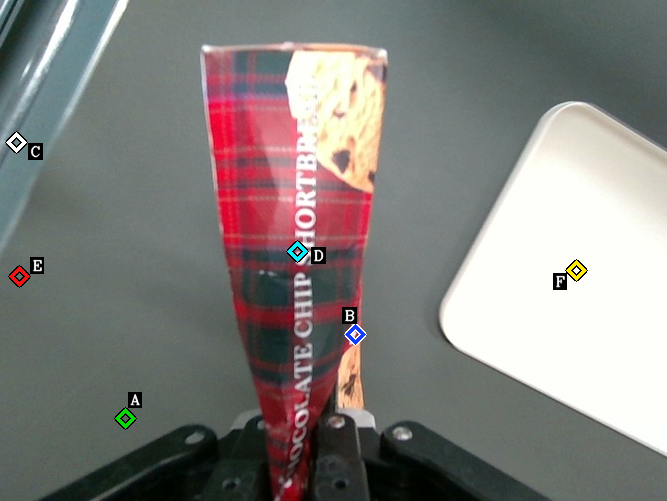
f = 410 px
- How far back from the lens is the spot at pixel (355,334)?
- 0.153 m
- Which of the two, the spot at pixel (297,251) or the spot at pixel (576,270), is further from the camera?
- the spot at pixel (576,270)
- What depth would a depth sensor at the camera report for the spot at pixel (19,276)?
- 0.381 m
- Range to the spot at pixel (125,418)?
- 0.401 m
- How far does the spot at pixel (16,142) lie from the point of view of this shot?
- 0.370 m
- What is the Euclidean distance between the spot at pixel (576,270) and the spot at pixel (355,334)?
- 0.359 m
